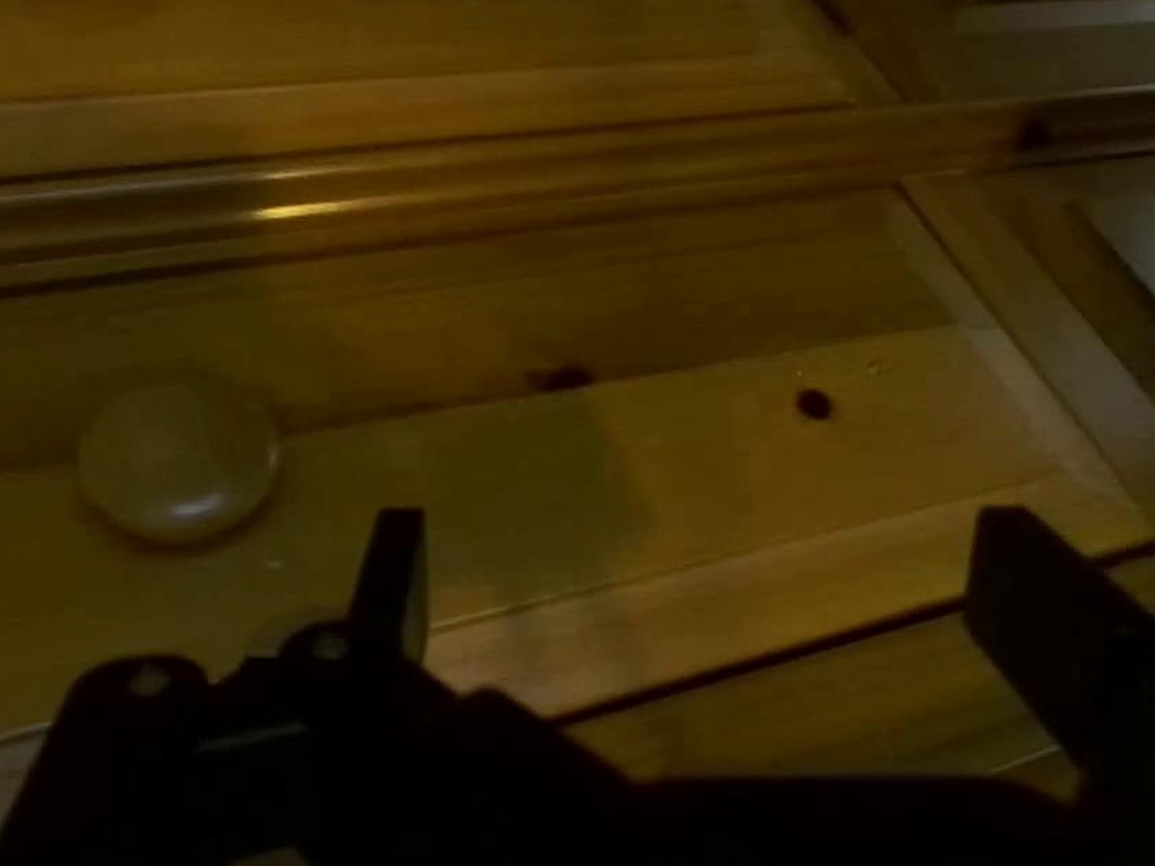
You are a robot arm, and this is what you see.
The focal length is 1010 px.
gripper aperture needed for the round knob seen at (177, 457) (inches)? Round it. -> 2 in
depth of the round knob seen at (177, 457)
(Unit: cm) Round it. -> 23 cm
